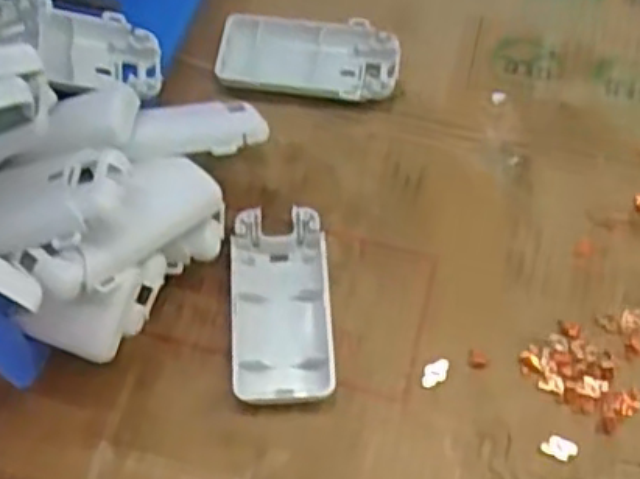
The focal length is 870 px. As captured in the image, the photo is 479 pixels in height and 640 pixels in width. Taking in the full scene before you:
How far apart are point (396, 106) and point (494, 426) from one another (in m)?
0.176

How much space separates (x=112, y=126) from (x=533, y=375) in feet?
0.718

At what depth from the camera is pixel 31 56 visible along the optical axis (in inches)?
12.96

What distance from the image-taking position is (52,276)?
1.109 feet

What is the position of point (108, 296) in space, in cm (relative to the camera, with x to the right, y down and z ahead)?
(-8.7, 2.3, 35.1)

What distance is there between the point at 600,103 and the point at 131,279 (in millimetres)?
267

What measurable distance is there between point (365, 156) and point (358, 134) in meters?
0.013

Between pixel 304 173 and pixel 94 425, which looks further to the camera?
pixel 304 173

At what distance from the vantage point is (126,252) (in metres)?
0.354

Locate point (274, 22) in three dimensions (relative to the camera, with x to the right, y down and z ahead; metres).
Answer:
(-0.025, -0.118, 0.474)

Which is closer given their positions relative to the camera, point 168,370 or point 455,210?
point 168,370

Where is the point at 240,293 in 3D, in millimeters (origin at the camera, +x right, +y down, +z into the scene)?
(-37, 25, 407)

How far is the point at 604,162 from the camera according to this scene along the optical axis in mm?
451

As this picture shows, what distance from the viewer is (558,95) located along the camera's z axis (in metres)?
0.470

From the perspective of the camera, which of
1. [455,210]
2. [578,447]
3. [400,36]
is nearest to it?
[578,447]

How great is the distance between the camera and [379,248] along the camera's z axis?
42.9 centimetres

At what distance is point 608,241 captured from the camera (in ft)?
1.411

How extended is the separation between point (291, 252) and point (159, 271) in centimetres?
7.3

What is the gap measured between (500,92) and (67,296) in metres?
0.256

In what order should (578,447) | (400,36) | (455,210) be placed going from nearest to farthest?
(578,447)
(455,210)
(400,36)

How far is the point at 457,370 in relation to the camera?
1.316ft

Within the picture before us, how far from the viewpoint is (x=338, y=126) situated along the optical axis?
459 mm

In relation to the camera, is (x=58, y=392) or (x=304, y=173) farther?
(x=304, y=173)
